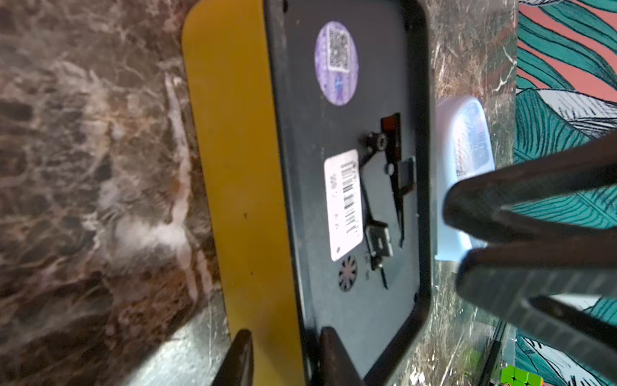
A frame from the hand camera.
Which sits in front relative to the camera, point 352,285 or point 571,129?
Point 352,285.
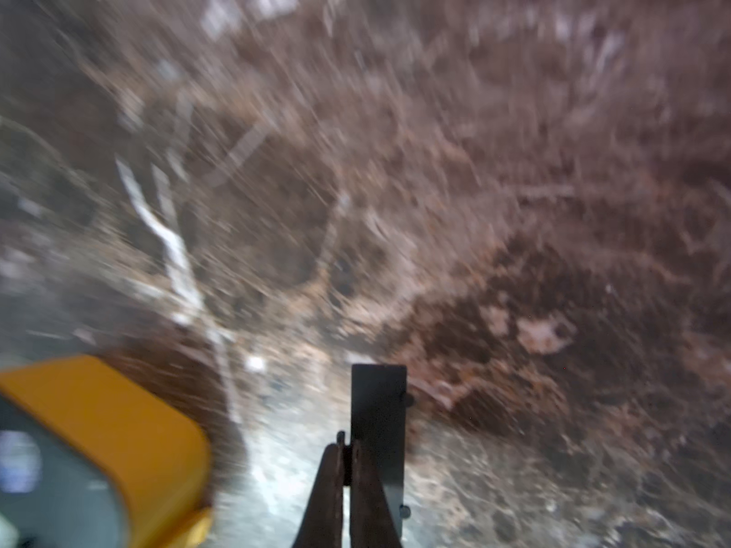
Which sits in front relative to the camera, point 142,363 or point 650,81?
Point 650,81.
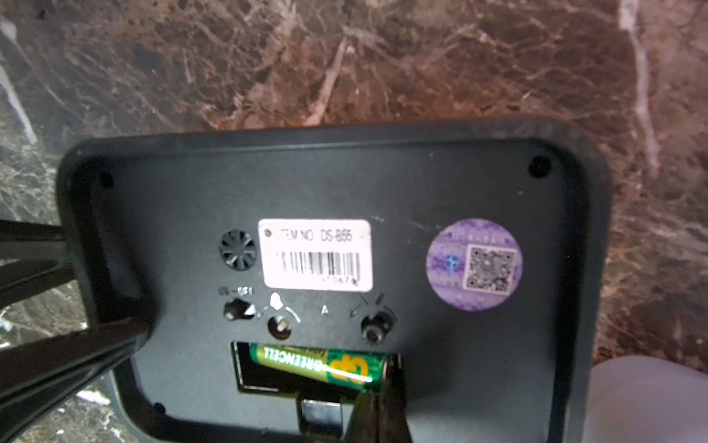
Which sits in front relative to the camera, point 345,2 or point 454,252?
Point 454,252.
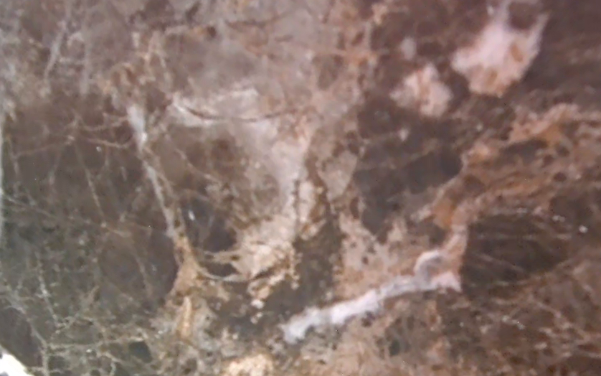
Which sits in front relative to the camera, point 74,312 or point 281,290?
Point 281,290.
